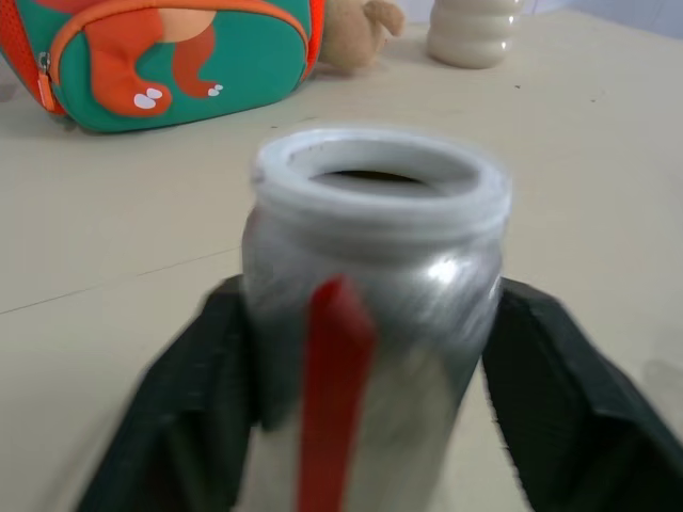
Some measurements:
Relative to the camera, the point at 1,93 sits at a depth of 37.3 cm.
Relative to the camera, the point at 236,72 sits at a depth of 33.7 cm.
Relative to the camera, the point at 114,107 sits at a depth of 29.7 cm.
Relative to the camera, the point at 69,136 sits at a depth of 32.1 cm.
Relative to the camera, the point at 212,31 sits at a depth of 31.4 cm.
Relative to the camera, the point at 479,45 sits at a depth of 46.5 cm.
